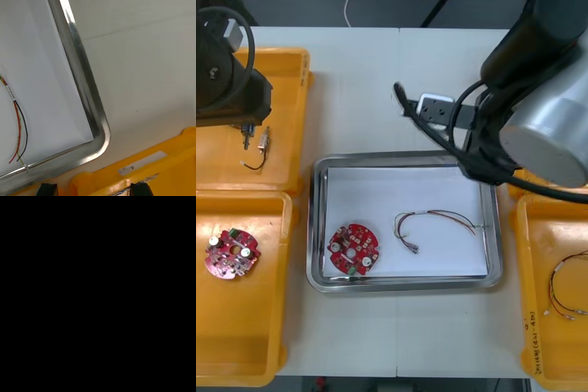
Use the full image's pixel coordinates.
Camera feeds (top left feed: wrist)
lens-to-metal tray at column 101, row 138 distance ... 25.9 cm
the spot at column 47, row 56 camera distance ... 23.6 cm
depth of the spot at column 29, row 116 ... 24.1 cm
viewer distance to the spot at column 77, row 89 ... 25.7 cm
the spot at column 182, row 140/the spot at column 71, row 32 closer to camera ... the spot at column 71, row 32
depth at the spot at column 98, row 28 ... 25.4 cm
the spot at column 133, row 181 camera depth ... 23.7 cm
